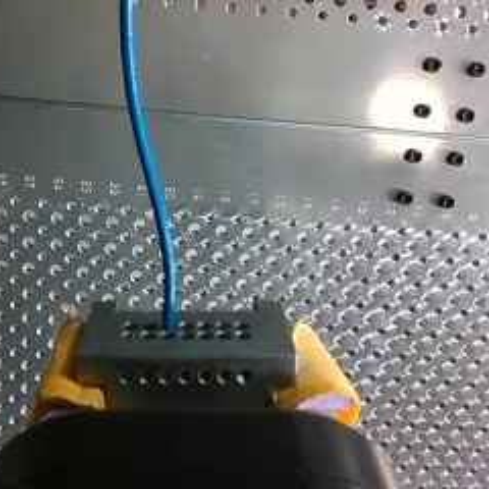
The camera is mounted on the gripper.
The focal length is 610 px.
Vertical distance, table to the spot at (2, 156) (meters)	0.00
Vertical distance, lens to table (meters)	0.43
